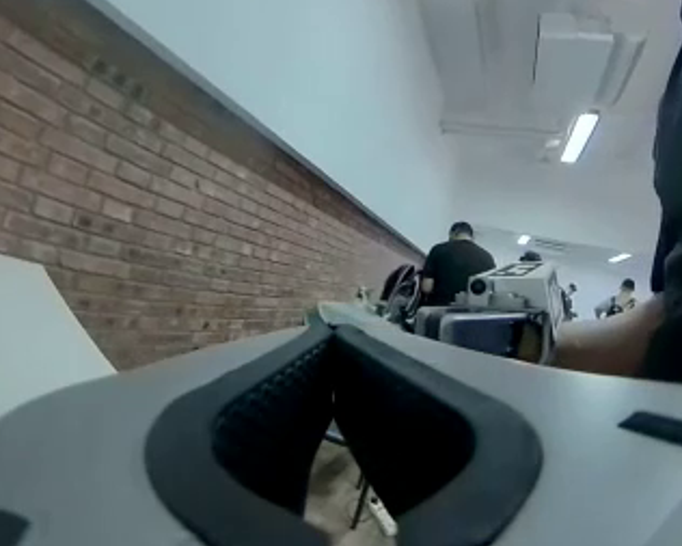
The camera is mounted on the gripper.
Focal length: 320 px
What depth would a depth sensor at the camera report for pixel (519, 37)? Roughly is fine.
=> 2.0 m.
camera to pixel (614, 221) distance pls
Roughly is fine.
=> 3.6 m.
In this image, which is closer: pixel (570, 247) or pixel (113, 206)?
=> Pixel (113, 206).
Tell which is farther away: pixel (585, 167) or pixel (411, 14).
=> Pixel (585, 167).
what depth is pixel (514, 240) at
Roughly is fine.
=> 4.4 m.
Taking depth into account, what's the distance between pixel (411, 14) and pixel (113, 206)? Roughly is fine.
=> 2.4 m.
